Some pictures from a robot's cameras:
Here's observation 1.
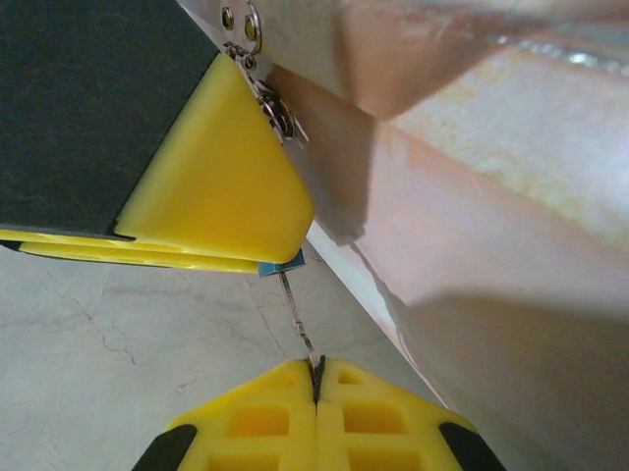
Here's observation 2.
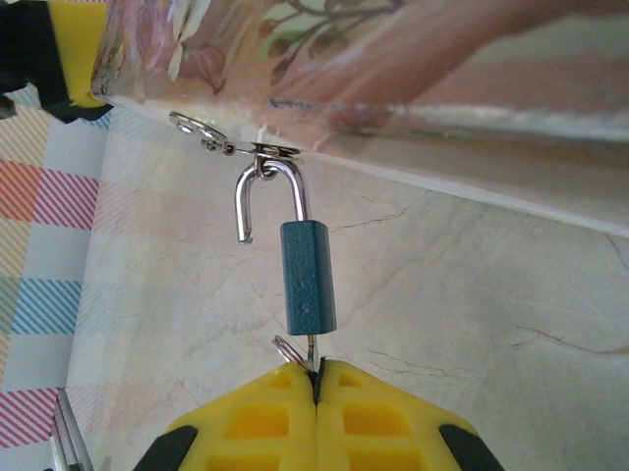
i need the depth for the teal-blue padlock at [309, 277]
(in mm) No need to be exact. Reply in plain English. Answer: Maybe 87mm.
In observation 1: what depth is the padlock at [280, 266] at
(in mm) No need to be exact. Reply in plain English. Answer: 96mm.
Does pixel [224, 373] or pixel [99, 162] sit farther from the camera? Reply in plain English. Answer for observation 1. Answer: That's pixel [224, 373].
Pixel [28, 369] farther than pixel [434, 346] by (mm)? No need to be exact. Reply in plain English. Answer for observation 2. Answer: Looks like 482mm.
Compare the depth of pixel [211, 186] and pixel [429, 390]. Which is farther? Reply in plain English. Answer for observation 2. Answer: My answer is pixel [211, 186].
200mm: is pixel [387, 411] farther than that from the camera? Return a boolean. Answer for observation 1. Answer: False
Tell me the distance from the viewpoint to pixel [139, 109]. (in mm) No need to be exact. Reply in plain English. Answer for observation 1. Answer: Roughly 64mm.
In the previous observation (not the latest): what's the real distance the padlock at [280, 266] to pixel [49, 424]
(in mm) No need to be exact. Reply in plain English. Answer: About 195mm.
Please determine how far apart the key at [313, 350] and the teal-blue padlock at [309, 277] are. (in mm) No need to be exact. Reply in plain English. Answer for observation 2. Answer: Roughly 19mm in a straight line.
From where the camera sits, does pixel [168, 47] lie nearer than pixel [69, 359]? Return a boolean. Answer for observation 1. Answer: True
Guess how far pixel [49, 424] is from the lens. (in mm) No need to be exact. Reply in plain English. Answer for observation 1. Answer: Depth: 205mm.
